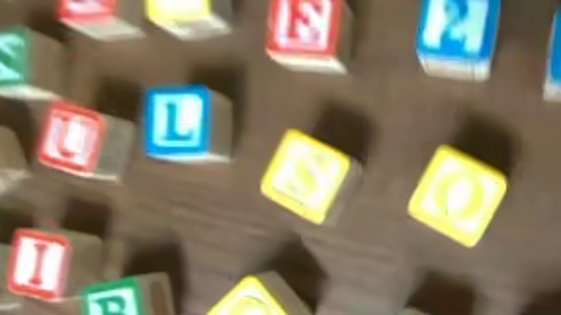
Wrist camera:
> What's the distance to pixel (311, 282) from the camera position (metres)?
Its depth is about 0.291 m.
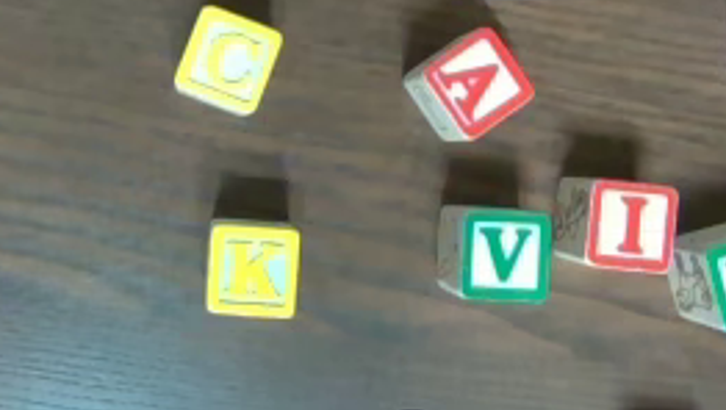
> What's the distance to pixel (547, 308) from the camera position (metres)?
Its depth is about 0.359 m.
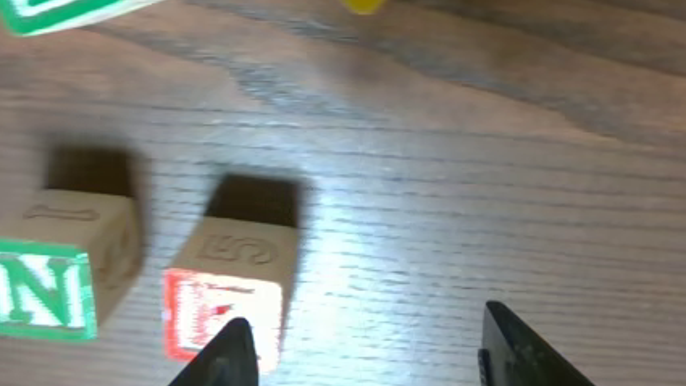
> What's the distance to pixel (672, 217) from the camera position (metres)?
Its depth is about 0.153 m.
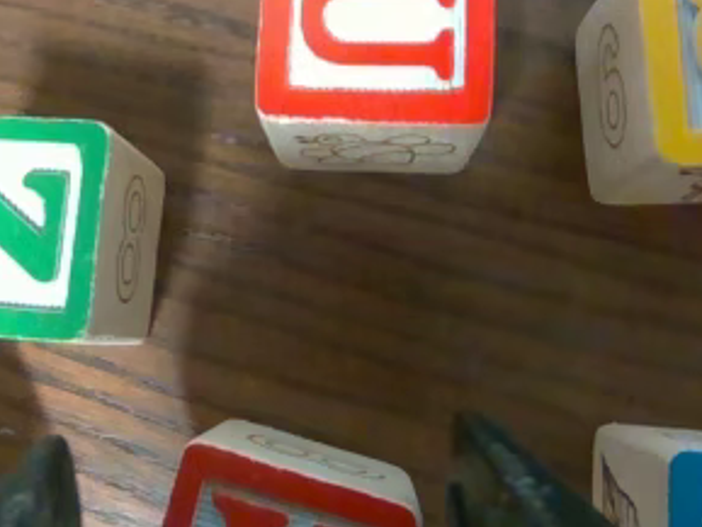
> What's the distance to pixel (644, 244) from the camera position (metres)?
Its depth is about 0.129 m.
